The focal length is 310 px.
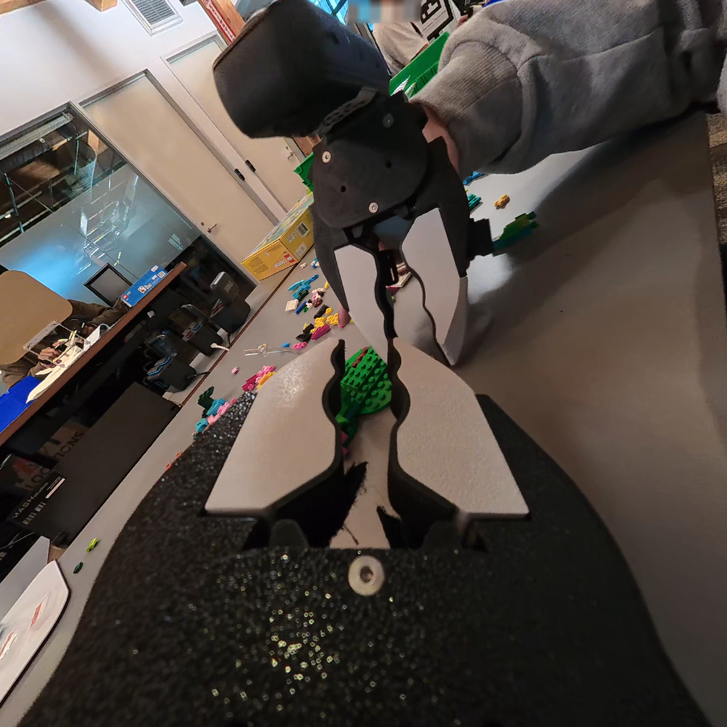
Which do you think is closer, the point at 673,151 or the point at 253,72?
the point at 253,72

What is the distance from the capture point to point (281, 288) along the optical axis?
61.0 centimetres

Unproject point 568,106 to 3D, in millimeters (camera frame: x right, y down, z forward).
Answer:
(133, -167, 199)

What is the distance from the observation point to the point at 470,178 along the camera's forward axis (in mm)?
378

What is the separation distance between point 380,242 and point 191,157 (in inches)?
187.81

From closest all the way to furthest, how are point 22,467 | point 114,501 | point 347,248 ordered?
point 347,248
point 114,501
point 22,467

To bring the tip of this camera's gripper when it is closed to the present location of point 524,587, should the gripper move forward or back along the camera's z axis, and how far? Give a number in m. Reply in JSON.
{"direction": "back", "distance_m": 0.095}

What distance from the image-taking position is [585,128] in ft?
0.687

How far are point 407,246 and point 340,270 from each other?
0.154 feet

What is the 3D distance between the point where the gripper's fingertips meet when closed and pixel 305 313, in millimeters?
309

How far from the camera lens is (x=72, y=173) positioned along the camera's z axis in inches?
119.01

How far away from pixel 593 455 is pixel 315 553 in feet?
0.414

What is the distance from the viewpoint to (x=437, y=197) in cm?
16.8

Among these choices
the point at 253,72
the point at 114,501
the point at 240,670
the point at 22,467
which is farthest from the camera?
the point at 22,467

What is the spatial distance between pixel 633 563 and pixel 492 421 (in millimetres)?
73

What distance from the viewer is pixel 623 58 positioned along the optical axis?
181mm

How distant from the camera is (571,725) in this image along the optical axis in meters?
0.037

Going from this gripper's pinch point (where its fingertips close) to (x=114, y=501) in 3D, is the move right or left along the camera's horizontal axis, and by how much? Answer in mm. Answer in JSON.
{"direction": "left", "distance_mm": 335}

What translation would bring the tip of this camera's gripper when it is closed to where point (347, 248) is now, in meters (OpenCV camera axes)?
(-0.011, -0.064, 0.052)

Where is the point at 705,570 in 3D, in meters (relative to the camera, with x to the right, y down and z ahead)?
(0.101, 0.061, 0.090)

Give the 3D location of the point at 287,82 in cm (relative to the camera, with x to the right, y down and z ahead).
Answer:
(-2.5, -9.2, 10.0)

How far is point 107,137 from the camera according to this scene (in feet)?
10.121

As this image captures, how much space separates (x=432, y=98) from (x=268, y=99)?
149mm

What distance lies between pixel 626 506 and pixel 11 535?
217.6cm

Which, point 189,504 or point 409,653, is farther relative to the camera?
point 189,504

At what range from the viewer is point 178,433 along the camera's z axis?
0.431 m

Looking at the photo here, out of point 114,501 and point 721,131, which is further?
point 114,501
